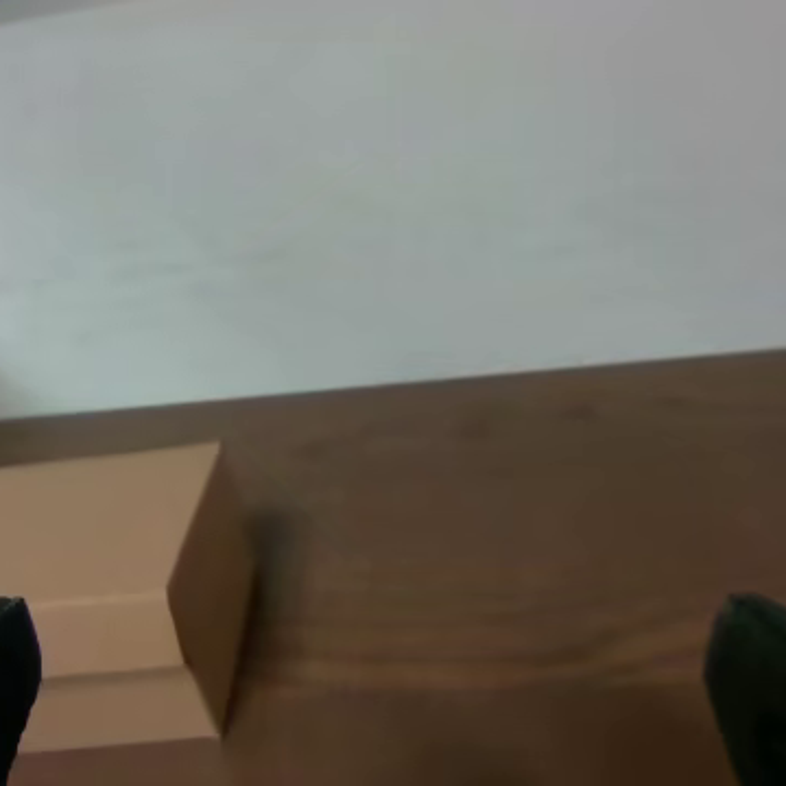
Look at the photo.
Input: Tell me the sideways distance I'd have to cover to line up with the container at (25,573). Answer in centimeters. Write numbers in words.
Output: Left sixteen centimetres.
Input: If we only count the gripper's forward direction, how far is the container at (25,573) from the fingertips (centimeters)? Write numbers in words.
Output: Twenty centimetres.
